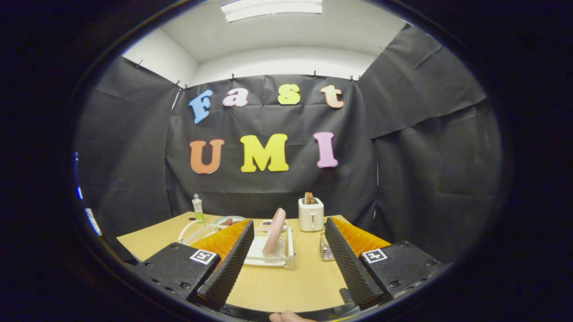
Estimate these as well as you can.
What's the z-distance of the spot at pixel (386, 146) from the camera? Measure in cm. 89.0
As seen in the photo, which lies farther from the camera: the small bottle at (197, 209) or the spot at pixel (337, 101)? spot at pixel (337, 101)
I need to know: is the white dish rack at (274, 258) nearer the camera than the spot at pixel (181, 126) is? Yes
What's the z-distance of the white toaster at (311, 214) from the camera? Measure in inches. 26.0
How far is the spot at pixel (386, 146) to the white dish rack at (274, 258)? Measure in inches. 41.6
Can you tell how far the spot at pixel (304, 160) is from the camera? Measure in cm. 105.6
